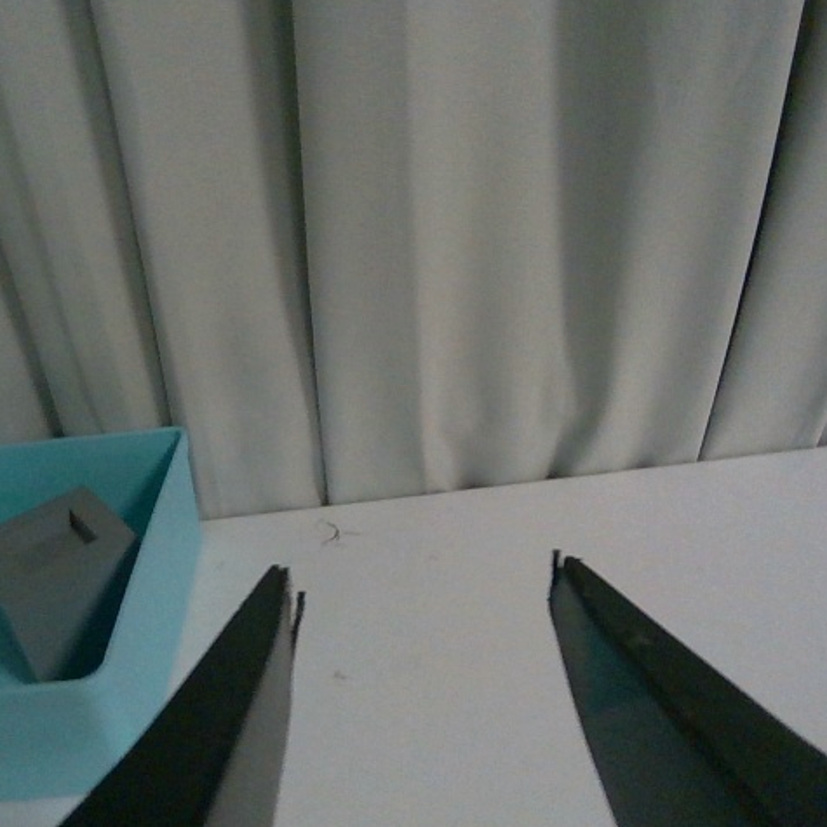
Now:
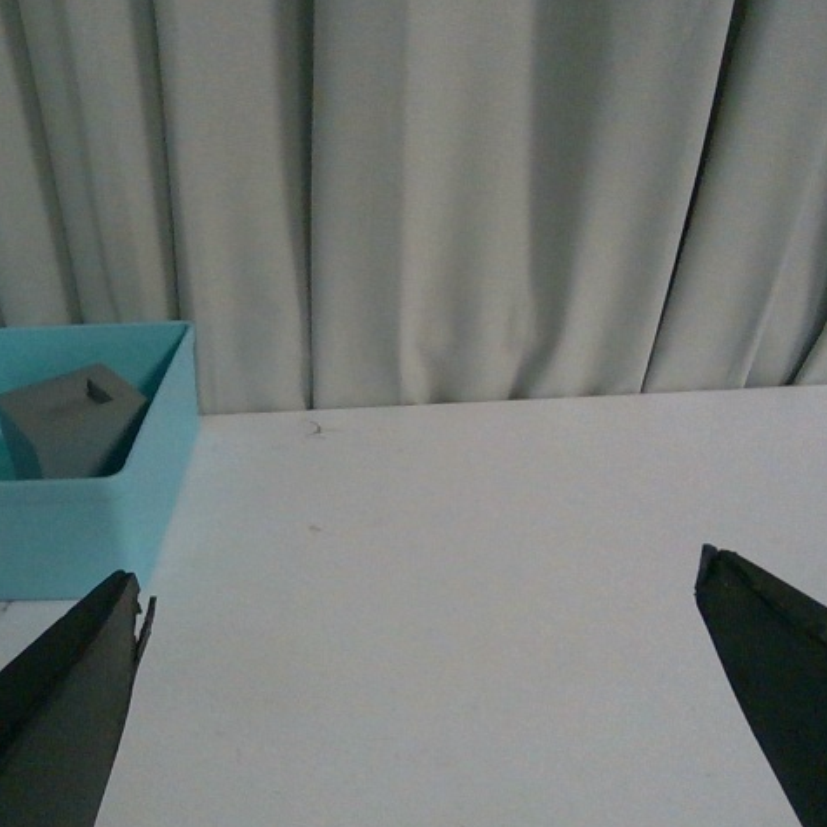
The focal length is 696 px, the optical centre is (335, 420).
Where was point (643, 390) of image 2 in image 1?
[701, 458]
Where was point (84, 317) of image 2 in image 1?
[62, 426]
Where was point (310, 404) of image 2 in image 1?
[325, 500]
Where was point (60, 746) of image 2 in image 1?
on the gripper
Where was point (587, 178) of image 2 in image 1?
[629, 235]
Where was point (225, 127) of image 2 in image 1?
[202, 215]
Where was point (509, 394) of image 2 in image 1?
[548, 472]
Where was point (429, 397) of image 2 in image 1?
[458, 483]
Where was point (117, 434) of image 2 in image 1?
[105, 582]
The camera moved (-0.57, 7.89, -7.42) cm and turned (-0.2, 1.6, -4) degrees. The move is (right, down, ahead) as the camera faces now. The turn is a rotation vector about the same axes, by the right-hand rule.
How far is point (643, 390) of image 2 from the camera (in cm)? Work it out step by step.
In image 1: (701, 458)
Lens distortion: small
Corrected for the turn = (701, 458) rotated by (0.2, -1.6, 4) degrees = (673, 479)
Disparity in y = 479 - 390 = 89 px
Pixels from centre = 479 - 420 = 59 px
Depth = (focal length × move down - pixels from centre × move ahead) / disparity = (696 × 7.89 - 59 × (-7.42)) / 89 = (5491.44 - (-437.78)) / 89 = 5929.22 / 89 = 66.6 cm
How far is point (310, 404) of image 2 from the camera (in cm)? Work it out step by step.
In image 1: (325, 500)
Lens distortion: small
Corrected for the turn = (325, 500) rotated by (0.2, -1.6, 4) degrees = (300, 496)
Disparity in y = 496 - 404 = 92 px
Pixels from centre = 496 - 420 = 76 px
Depth = (focal length × move down - pixels from centre × move ahead) / disparity = (696 × 7.89 - 76 × (-7.42)) / 92 = (5491.44 - (-563.92)) / 92 = 6055.36 / 92 = 65.8 cm
